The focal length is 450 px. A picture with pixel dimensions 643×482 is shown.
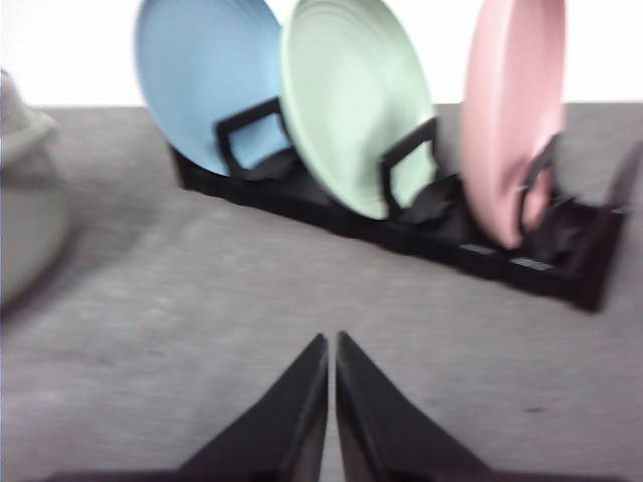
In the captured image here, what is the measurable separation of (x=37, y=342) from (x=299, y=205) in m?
0.221

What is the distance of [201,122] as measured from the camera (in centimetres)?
45.6

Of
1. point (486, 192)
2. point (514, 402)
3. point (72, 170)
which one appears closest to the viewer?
point (514, 402)

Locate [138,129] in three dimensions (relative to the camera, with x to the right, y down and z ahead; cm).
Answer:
(-28.0, -16.2, 66.6)

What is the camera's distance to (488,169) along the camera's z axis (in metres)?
0.259

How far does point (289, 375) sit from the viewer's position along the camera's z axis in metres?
0.099

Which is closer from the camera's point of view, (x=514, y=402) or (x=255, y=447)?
(x=255, y=447)

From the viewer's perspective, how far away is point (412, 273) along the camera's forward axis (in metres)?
0.347

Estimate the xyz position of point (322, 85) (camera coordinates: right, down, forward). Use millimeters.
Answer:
(-7, -123, 364)

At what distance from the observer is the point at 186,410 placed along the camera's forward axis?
0.251 meters

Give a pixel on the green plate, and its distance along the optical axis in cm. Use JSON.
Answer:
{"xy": [352, 111], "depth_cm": 39.8}

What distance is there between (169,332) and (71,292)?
102mm

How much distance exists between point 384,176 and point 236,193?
167 mm

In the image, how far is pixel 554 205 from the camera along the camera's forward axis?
1.203ft

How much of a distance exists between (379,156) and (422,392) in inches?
8.87

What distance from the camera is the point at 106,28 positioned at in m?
0.714

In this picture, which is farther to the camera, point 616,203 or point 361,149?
point 361,149

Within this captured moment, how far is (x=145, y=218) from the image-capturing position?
1.447ft
